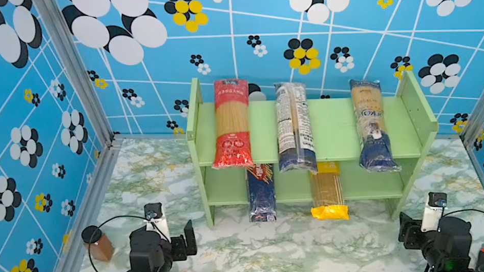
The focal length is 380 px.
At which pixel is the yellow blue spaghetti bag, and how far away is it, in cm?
(376, 153), 76.2 cm
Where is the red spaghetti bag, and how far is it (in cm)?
(232, 143), 77.9 cm
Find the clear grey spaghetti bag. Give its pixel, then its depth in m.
(296, 145), 0.786 m
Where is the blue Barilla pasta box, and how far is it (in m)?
(261, 194), 0.875 m
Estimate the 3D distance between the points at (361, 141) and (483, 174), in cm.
61.3
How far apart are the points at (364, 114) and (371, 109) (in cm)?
2.3
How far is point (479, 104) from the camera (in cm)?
114.8
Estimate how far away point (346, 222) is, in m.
1.008
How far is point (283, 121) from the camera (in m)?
0.833
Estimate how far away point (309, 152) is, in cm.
78.6
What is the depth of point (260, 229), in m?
1.015
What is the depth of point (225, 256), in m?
0.967
